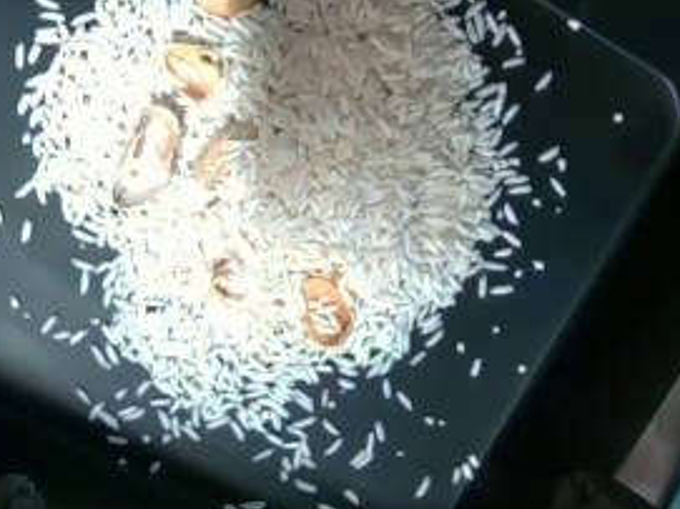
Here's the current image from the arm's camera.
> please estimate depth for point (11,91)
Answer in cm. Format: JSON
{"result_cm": 20.1}
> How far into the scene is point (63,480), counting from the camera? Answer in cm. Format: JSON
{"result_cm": 21.6}
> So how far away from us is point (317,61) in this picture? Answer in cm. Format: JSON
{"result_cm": 20.4}
